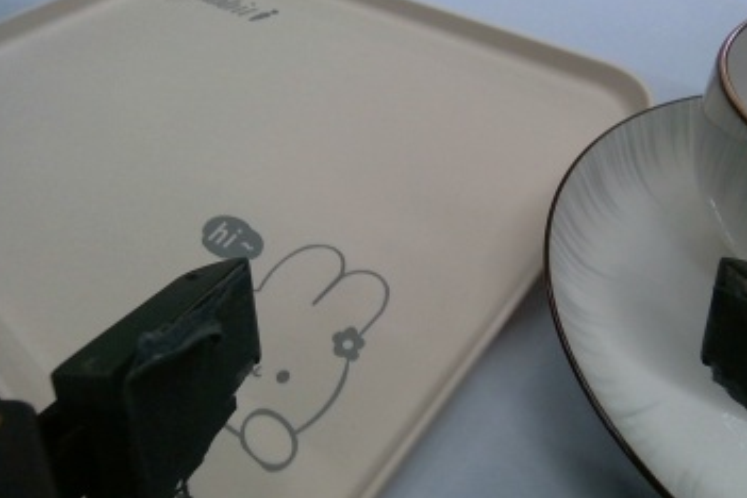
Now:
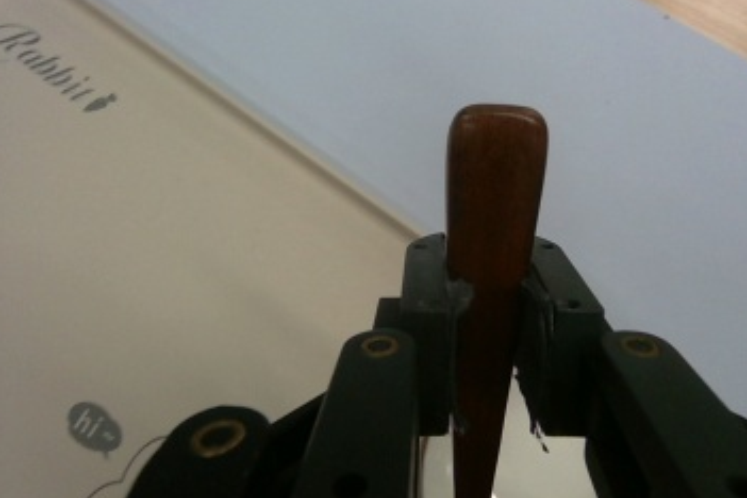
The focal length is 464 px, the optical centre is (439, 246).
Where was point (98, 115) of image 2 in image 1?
[263, 22]
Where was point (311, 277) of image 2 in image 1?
[476, 111]
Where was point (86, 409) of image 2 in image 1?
[223, 222]
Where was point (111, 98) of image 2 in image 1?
[274, 12]
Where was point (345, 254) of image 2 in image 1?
[510, 93]
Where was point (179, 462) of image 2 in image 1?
on the gripper
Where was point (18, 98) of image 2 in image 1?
[193, 18]
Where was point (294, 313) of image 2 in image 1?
[461, 138]
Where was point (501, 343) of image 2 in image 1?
moved
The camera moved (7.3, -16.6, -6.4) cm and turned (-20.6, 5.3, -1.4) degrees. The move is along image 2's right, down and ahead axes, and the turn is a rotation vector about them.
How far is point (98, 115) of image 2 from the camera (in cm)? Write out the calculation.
Same point in image 1: (263, 22)
Lens distortion: small
With the camera's turn undone = (263, 22) rotated by (20.6, -5.3, 1.4) degrees = (155, -269)
Disparity in y = -269 - 115 = -384 px
Pixels from centre = -269 - 246 = -515 px
Depth = (focal length * move down - pixels from centre * move ahead) / disparity = (464 * (-16.6) - (-515) * (-6.4)) / (-384) = (-7702.4 - 3296) / (-384) = -10998.4 / (-384) = 28.6 cm
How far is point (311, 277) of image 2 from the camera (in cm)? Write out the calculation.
Same point in image 1: (476, 111)
Lens distortion: small
With the camera's turn undone = (476, 111) rotated by (20.6, -5.3, 1.4) degrees = (442, -100)
Disparity in y = -100 - 277 = -377 px
Pixels from centre = -100 - 246 = -346 px
Depth = (focal length * move down - pixels from centre * move ahead) / disparity = (464 * (-16.6) - (-346) * (-6.4)) / (-377) = (-7702.4 - 2214.4) / (-377) = -9916.8 / (-377) = 26.3 cm
